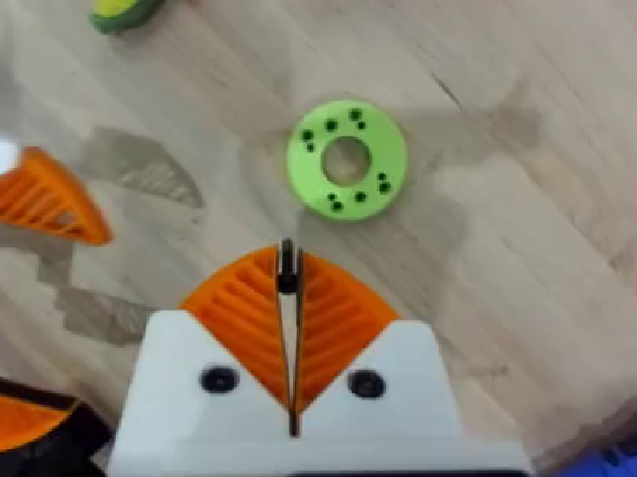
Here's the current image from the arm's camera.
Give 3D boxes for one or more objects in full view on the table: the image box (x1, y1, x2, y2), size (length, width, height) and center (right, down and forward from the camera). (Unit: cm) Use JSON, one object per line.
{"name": "green ring", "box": [286, 100, 407, 220], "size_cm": [8.7, 8.6, 2.0], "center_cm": [2.1, -5.9, 39.4]}

